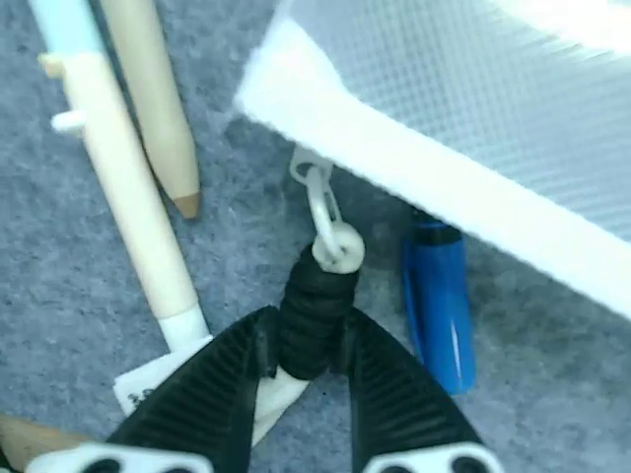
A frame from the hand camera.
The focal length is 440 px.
What's the z-distance of the pouch at x=473, y=148 from the camera? [inches] No need to be exact.
4 inches.
What's the distance to the blue pen at x=436, y=306 from the camera position? [inches] No need to be exact.
4 inches.
the depth at the spot at x=421, y=50? [inches] No need to be exact.
4 inches.
